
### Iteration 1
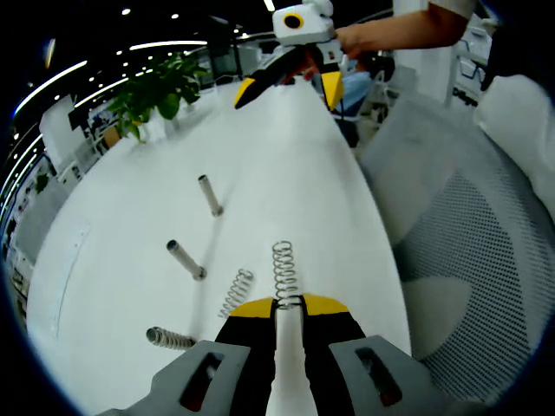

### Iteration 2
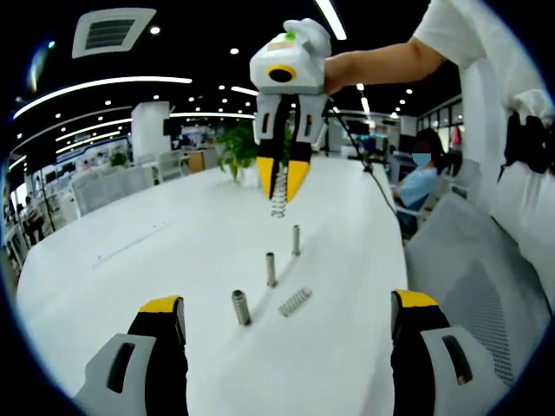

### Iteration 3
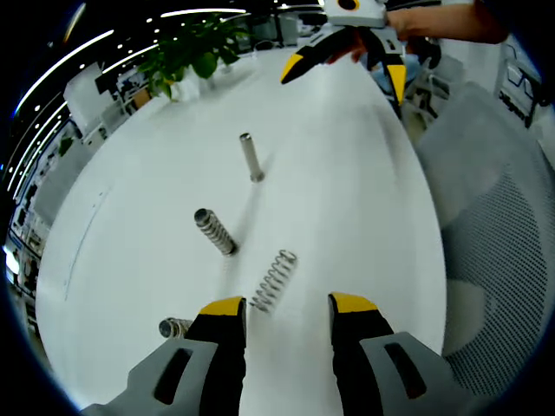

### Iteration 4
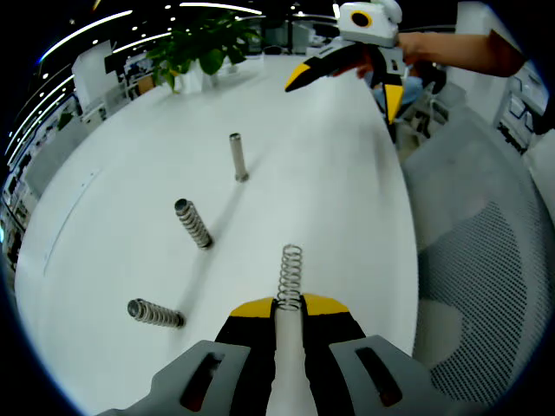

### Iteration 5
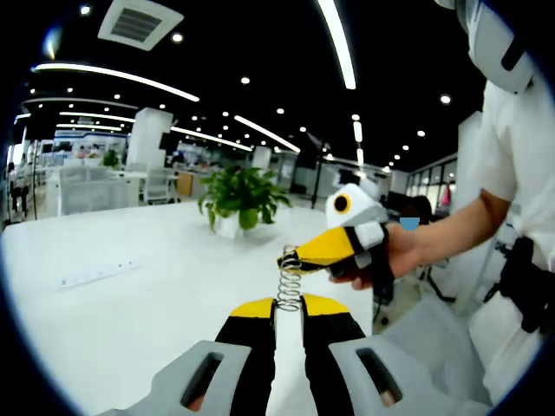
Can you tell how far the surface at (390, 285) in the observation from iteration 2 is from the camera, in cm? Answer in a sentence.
The surface at (390, 285) in the observation from iteration 2 appears at a camera distance of 24.5 cm.
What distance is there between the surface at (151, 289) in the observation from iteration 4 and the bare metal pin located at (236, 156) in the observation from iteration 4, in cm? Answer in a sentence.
The Euclidean distance from the surface at (151, 289) in the observation from iteration 4 to the bare metal pin located at (236, 156) in the observation from iteration 4 measures 16.1 cm.
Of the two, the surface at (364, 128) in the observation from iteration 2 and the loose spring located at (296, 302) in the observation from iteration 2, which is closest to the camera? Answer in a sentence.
For the surface at (364, 128) in the observation from iteration 2 versus the loose spring located at (296, 302) in the observation from iteration 2, closer to the camera is the loose spring located at (296, 302) in the observation from iteration 2.
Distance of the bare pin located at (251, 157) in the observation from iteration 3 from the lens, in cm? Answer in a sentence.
In camera coordinates, the bare pin located at (251, 157) in the observation from iteration 3 has a depth of 18.1 cm.
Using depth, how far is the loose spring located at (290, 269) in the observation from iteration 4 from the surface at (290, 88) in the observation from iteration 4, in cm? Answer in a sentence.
As the crow flies, the loose spring located at (290, 269) in the observation from iteration 4 to the surface at (290, 88) in the observation from iteration 4 is 21.8 cm.
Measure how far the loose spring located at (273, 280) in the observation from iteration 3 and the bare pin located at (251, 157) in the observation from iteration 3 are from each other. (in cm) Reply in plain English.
Straight-line distance, the loose spring located at (273, 280) in the observation from iteration 3 to the bare pin located at (251, 157) in the observation from iteration 3: 12.1 cm.
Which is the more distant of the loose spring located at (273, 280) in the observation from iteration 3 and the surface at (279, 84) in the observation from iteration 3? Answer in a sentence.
Comparing the surface at (279, 84) in the observation from iteration 3 and the loose spring located at (273, 280) in the observation from iteration 3, the more distant object is the surface at (279, 84) in the observation from iteration 3.
